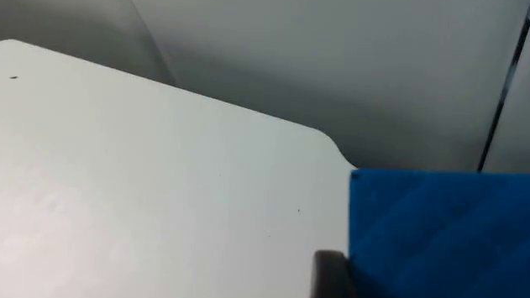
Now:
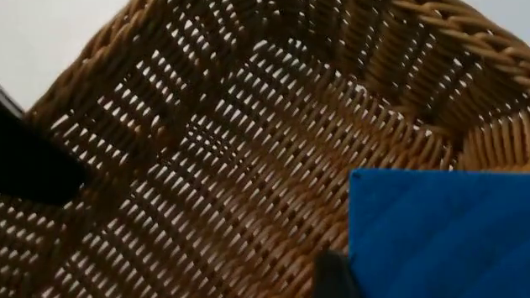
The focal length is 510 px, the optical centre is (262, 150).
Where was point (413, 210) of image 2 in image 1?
moved
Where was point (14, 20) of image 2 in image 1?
out of view
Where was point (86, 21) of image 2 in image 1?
out of view
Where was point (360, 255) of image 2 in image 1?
on the gripper
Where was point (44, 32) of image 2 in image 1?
out of view
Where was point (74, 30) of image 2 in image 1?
out of view
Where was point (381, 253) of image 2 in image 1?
moved
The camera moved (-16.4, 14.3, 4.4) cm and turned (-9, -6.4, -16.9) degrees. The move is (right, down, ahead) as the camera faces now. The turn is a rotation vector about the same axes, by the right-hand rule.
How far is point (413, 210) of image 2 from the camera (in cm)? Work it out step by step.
In image 1: it moved, so can't triangulate
Depth ≈ 12.0 cm
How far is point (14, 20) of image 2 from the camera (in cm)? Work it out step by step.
In image 1: out of view, so can't triangulate
Depth ≈ 51.7 cm
